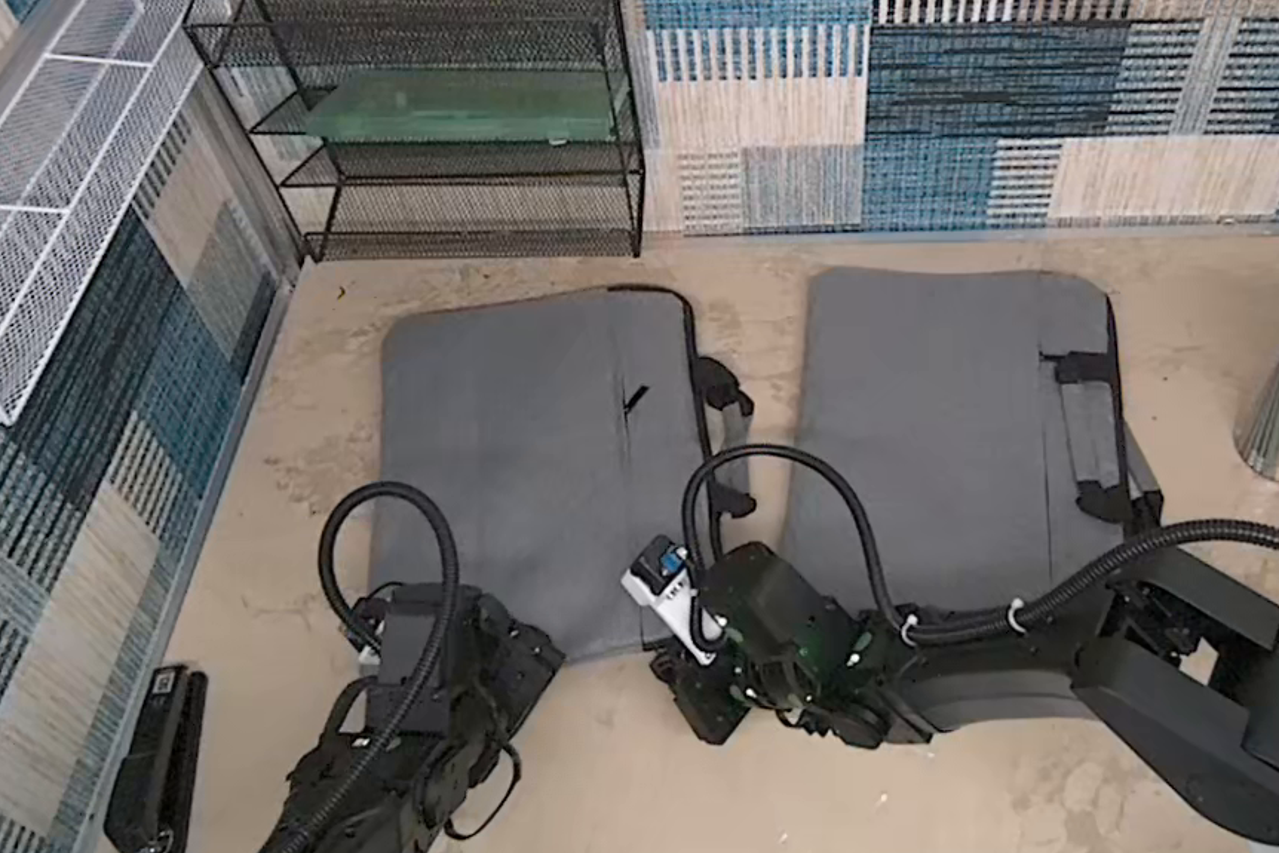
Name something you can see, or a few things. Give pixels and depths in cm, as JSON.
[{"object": "black stapler", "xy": [174, 723], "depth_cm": 87.6}, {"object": "green tray on shelf", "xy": [471, 109], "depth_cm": 95.1}, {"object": "black wire mesh shelf", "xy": [417, 89], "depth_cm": 99.6}]
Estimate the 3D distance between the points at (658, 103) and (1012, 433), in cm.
48.3
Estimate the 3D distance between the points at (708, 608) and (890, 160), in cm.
61.7
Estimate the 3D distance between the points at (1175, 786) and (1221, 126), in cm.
81.2
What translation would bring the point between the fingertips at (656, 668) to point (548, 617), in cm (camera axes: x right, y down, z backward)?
-9.2, -3.7, -1.7
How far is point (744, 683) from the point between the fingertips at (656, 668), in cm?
14.3
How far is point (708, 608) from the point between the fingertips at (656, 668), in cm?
20.6
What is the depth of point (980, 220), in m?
1.266
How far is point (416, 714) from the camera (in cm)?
68.1
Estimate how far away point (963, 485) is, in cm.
98.5
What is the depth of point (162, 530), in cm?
102.4
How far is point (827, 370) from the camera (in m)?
1.088
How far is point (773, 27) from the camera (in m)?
1.076
